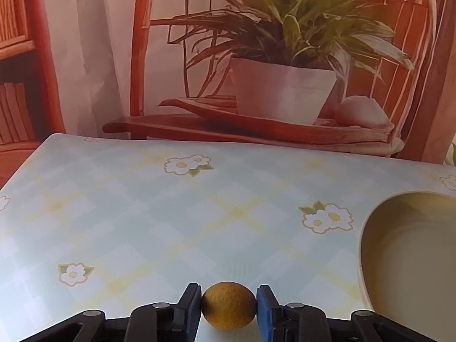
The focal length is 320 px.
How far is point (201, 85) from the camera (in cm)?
40.0
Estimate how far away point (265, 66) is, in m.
0.373
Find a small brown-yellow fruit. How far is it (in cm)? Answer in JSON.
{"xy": [229, 305], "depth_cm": 14.2}
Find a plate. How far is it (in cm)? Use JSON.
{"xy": [444, 269], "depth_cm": 20.6}
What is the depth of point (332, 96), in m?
0.393
